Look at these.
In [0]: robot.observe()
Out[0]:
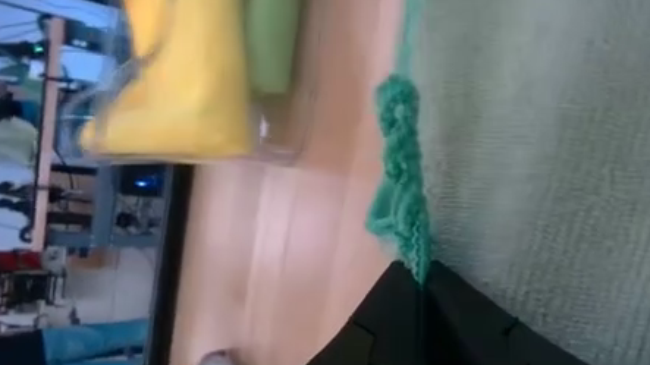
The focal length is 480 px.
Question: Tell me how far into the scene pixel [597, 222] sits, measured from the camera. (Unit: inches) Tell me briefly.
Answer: Somewhere near 5.0 in.

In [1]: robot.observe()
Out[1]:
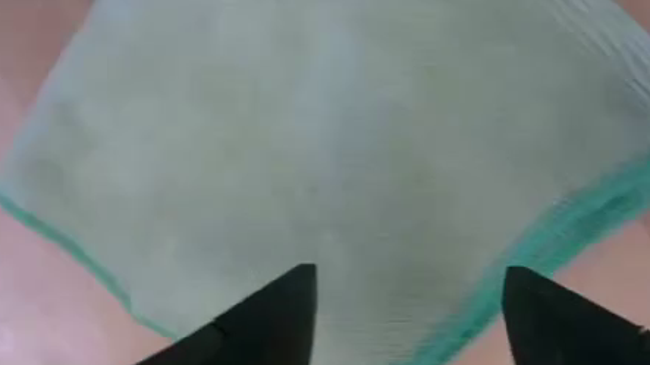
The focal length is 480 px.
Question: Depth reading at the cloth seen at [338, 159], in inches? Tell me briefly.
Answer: 7.0 in or so.

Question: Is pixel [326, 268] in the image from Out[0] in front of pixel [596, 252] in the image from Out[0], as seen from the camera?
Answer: No

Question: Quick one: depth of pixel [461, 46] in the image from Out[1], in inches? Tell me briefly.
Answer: About 6.1 in.

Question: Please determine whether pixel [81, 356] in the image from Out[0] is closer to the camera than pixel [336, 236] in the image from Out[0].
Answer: No

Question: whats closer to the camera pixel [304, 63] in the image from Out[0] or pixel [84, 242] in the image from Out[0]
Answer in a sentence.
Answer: Pixel [304, 63] in the image from Out[0] is the nearer one.

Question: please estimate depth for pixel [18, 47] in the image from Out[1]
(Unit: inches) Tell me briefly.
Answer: 8.5 in.

